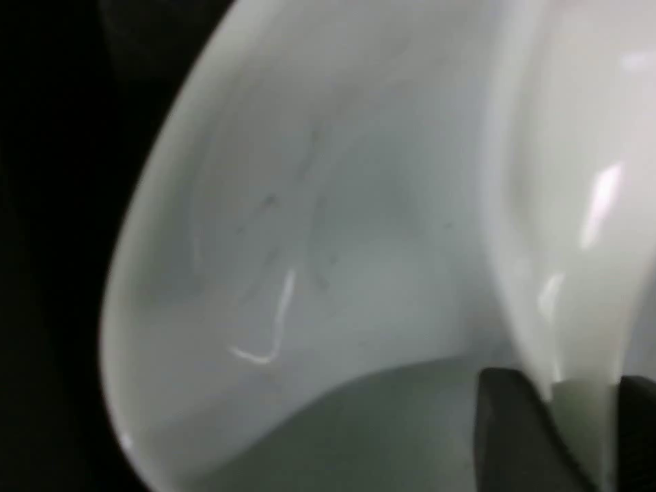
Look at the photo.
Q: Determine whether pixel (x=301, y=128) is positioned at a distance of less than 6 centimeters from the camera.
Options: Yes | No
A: No
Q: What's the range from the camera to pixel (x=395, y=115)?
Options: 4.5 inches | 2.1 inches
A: 4.5 inches
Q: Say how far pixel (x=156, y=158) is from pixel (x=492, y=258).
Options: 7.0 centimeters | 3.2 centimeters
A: 7.0 centimeters
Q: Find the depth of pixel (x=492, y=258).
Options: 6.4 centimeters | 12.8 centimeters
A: 12.8 centimeters
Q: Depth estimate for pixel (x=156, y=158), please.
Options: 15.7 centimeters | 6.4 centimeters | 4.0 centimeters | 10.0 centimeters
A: 10.0 centimeters
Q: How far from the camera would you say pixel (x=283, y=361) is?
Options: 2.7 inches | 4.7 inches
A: 4.7 inches
